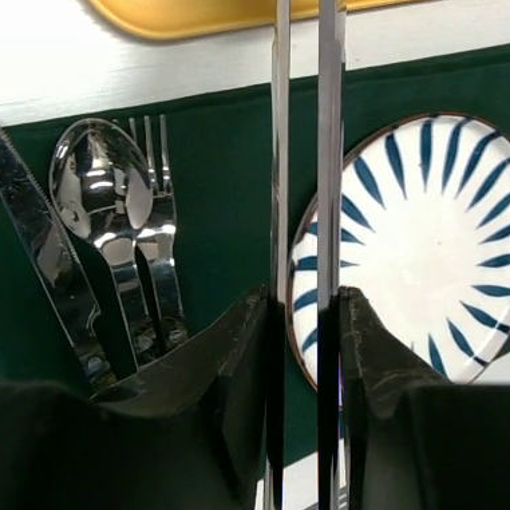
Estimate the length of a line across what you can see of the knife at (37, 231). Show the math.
Real span: about 1.8 cm
Opposite edges: (21, 240), (61, 221)
Span in pixels = sqrt((61 - 21)^2 + (240 - 221)^2) = 44 px
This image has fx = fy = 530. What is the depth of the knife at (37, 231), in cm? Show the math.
Distance from the camera = focal length * real span / span in pixels = 530 * 1.8 / 44 = 21.7 cm
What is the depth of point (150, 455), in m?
0.052
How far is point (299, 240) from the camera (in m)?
0.285
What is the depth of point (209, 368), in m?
0.087
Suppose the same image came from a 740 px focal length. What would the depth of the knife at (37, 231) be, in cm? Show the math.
Distance from the camera = focal length * real span / span in pixels = 740 * 1.8 / 44 = 30.3 cm
